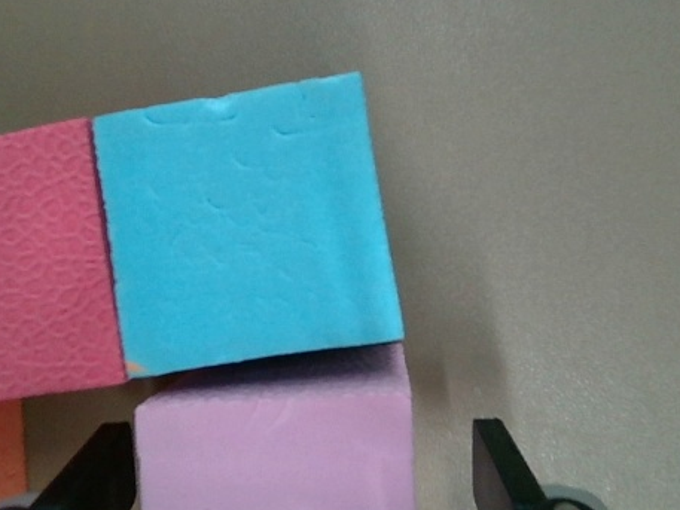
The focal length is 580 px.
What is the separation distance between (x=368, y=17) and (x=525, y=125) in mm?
61

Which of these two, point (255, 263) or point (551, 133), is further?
point (551, 133)

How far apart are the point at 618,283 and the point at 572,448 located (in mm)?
52

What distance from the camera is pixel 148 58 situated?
0.187 metres

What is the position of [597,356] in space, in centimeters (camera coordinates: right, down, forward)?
(7.8, 3.0, 17.5)

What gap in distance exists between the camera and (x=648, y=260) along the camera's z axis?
17.4 cm

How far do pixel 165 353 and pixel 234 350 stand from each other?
15mm

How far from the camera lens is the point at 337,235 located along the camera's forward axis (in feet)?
0.398

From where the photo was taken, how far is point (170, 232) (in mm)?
124

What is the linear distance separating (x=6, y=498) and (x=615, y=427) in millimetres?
184

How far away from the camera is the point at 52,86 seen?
0.624 ft

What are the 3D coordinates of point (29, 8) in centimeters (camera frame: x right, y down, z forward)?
(-10.7, -8.5, 19.1)

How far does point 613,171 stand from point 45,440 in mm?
199

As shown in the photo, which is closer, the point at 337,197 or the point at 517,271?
the point at 337,197

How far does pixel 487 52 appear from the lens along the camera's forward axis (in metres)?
0.178

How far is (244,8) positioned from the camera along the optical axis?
18.5 centimetres

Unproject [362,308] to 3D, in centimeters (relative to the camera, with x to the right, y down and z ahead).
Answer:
(0.5, 1.1, 12.1)

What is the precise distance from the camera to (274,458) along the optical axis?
0.121m

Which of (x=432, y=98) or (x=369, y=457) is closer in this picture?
(x=369, y=457)

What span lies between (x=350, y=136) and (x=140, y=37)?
0.107 meters

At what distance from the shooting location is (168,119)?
0.124m
